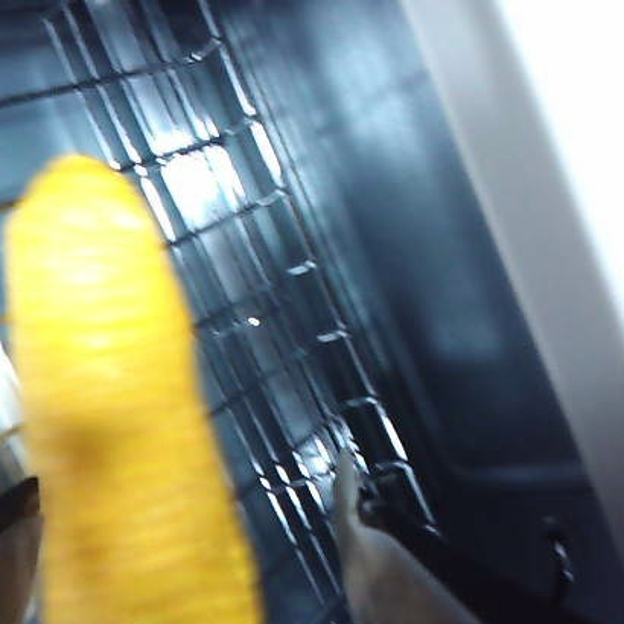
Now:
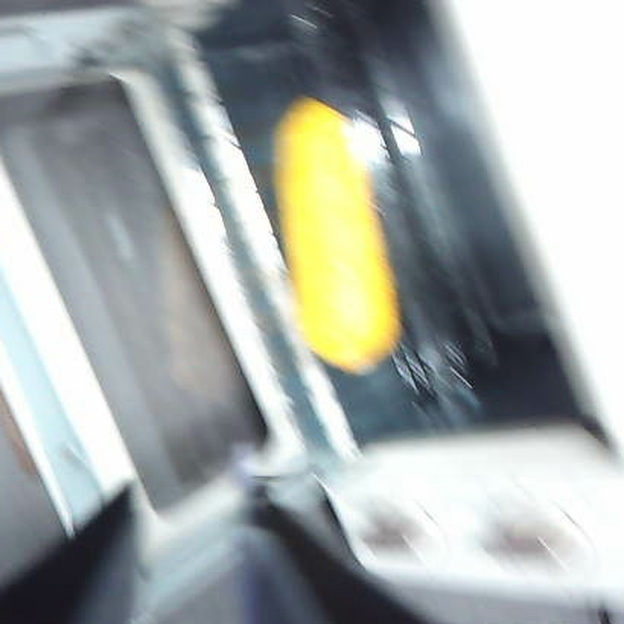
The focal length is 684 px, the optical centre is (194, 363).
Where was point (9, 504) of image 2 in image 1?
out of view
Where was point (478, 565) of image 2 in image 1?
out of view
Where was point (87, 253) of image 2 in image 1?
out of view
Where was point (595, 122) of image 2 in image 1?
out of view
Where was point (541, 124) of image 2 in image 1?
out of view
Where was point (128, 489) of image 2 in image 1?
on the gripper
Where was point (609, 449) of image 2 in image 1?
out of view
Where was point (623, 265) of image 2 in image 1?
out of view
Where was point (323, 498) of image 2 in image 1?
out of view
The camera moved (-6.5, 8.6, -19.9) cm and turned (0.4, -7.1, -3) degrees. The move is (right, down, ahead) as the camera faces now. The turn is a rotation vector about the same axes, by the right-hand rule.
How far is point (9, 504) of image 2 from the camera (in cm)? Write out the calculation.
Match in image 1: out of view, so can't triangulate
Depth ≈ 33.1 cm
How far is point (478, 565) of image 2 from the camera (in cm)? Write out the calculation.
Match in image 1: out of view, so can't triangulate
Depth ≈ 35.1 cm
